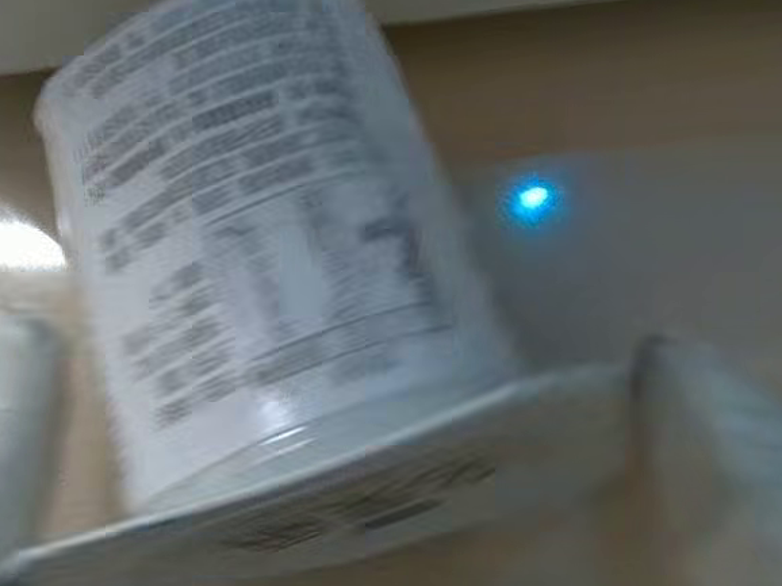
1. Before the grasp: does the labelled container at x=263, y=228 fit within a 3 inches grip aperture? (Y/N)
Y
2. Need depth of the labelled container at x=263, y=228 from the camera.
9.3 centimetres
